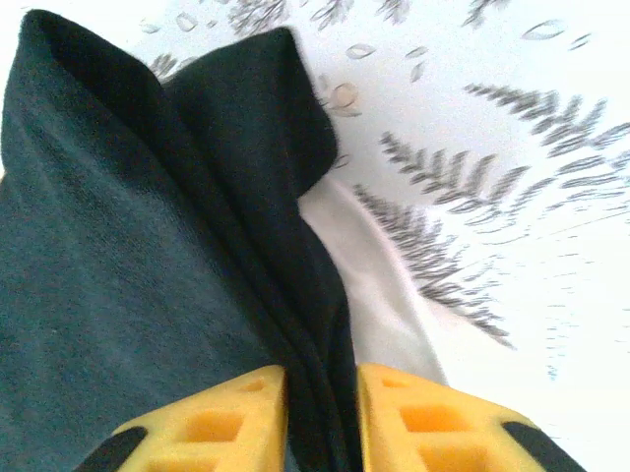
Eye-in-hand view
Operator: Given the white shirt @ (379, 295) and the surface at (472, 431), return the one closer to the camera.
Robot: the surface at (472, 431)
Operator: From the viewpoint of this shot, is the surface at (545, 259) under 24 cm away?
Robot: yep
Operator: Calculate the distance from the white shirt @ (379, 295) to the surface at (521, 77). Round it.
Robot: 8 cm
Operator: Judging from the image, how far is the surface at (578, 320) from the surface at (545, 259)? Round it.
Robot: 2 cm
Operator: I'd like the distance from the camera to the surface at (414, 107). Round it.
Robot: 12 cm
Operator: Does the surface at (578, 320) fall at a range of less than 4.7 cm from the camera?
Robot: nope
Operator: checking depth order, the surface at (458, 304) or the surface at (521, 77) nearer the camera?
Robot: the surface at (521, 77)
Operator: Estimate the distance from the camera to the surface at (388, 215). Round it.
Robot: 13 cm
